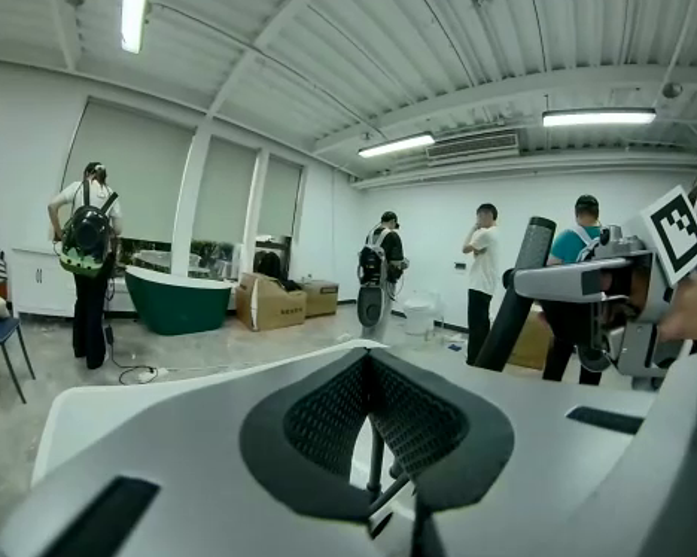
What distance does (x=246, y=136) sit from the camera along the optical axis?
107.31 inches

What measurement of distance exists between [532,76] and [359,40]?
1603 mm

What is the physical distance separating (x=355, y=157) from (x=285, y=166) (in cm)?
125.6

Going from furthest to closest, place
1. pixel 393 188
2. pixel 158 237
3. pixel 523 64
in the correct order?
pixel 393 188 > pixel 158 237 > pixel 523 64

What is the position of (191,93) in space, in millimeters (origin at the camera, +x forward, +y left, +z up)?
(1837, 1952, 2109)

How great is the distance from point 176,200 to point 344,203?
287.7 cm

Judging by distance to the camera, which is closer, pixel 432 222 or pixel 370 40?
pixel 370 40

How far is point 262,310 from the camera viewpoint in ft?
8.844

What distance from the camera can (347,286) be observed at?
4578 millimetres

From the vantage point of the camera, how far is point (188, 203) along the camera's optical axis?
2485 mm

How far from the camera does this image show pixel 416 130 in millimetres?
2540

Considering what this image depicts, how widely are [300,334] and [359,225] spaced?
8.751 ft

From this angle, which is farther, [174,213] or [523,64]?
[174,213]

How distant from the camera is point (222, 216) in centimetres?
291.3

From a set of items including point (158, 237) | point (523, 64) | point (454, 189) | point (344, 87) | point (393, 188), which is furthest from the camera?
point (393, 188)

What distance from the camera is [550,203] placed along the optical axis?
7.649 feet

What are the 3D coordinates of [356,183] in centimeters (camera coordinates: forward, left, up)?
(409.3, -14.6, 183.0)

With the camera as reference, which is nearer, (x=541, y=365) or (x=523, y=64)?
(x=523, y=64)

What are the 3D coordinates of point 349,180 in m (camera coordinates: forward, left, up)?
(4.223, 0.001, 1.951)

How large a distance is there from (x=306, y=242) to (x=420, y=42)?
3211mm

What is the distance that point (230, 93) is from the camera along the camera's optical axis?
1987mm

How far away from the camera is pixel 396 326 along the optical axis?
3.387m

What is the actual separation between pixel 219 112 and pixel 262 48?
1.372 m
